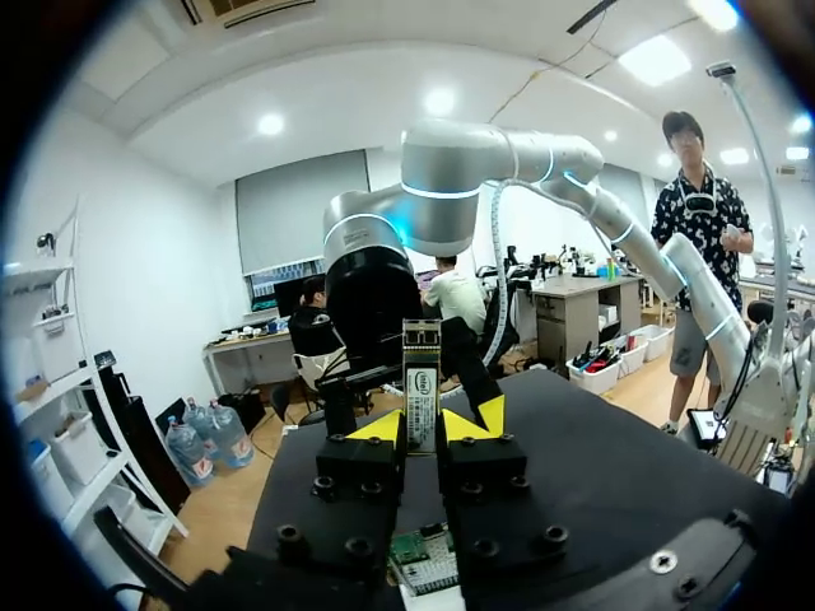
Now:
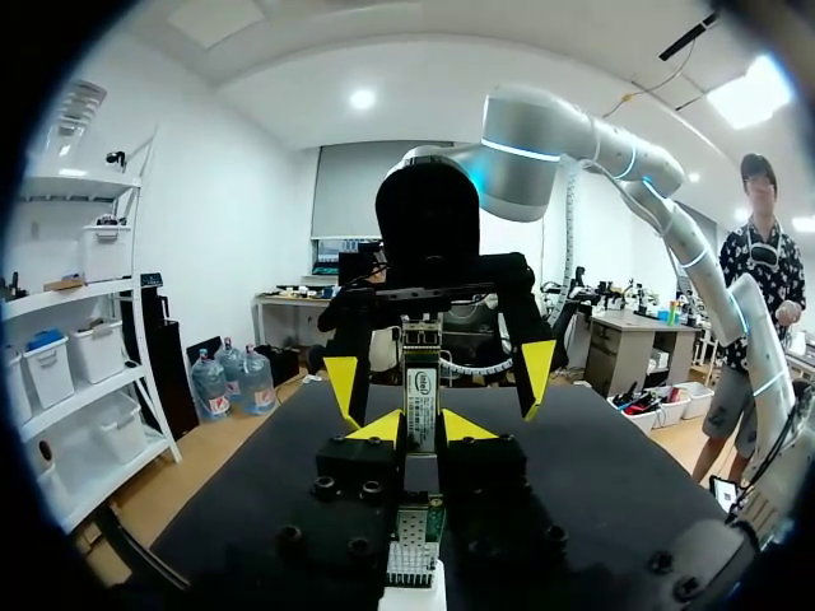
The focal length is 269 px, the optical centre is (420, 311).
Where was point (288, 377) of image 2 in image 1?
[257, 420]
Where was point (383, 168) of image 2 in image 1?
[300, 189]
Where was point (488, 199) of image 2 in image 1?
[416, 242]
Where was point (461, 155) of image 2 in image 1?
[384, 204]
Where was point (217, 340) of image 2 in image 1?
[180, 403]
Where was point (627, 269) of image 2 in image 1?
[557, 237]
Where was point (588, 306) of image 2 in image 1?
[527, 281]
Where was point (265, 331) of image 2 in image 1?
[222, 380]
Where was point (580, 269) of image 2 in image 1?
[510, 248]
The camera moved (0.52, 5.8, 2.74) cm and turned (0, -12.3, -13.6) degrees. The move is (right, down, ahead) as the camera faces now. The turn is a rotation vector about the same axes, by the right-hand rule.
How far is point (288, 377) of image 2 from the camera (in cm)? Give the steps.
In image 1: (257, 420)
Lens distortion: too large to triangulate
Depth by eye ≈ 224.9 cm
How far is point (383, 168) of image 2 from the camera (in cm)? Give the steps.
In image 1: (300, 189)
Lens distortion: too large to triangulate
Depth by eye ≈ 289.3 cm
